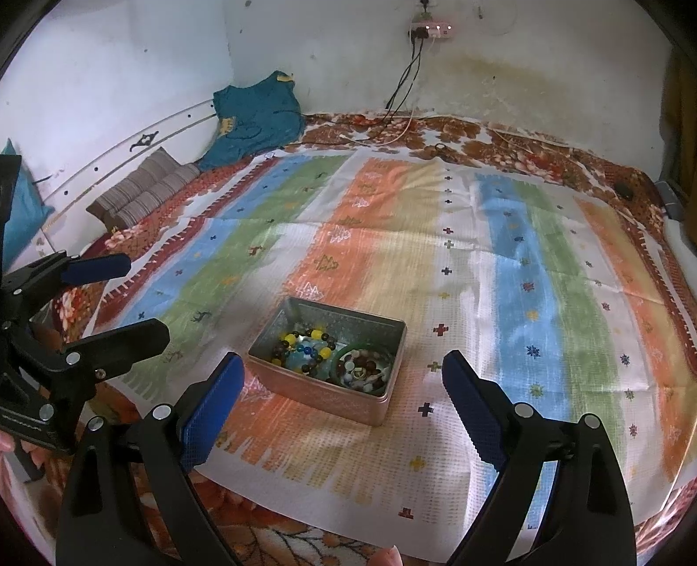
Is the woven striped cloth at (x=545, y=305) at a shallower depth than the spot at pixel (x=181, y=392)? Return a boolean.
false
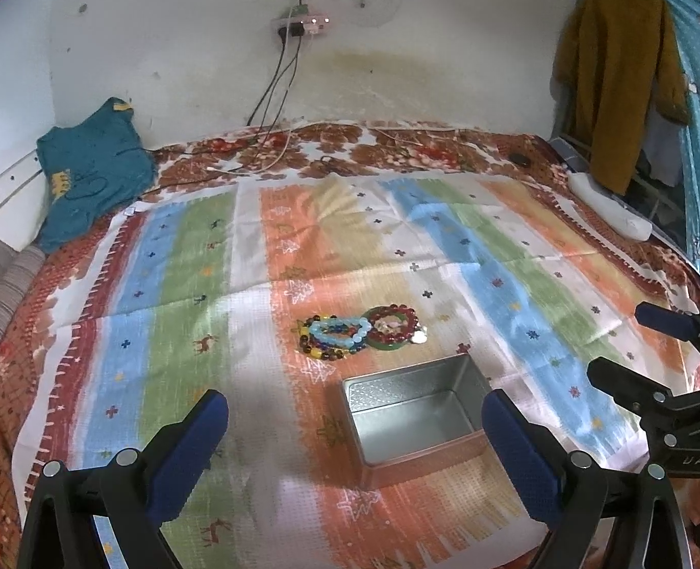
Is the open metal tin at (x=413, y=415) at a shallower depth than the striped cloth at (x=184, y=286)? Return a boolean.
true
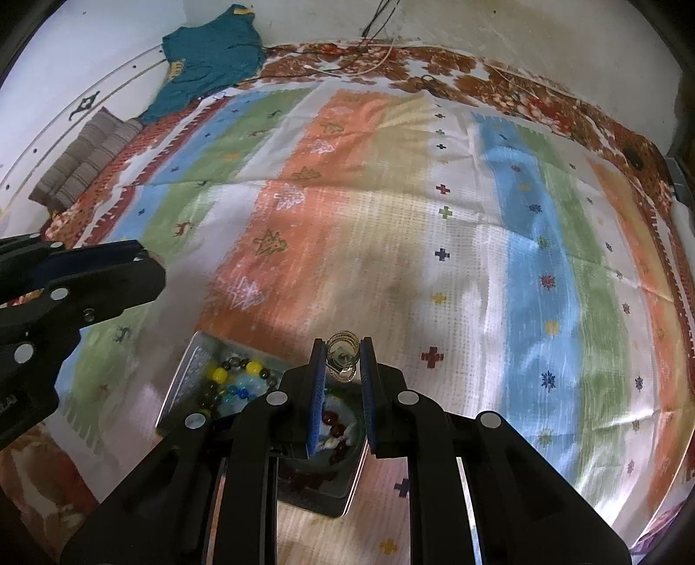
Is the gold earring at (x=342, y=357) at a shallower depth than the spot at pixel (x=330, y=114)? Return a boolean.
true
